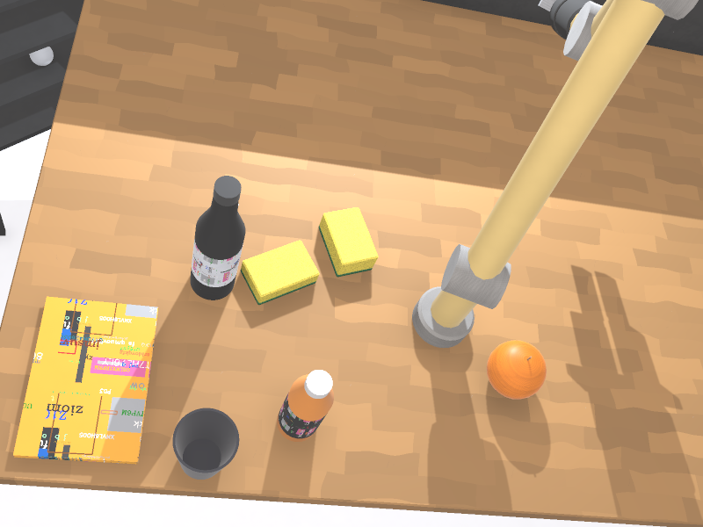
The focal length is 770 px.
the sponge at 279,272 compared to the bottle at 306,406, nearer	the bottle
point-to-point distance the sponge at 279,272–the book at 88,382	282 mm
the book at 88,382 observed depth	942 mm
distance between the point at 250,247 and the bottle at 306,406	298 mm
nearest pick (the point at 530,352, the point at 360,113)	the point at 530,352
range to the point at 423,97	1307 mm
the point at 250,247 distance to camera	1094 mm
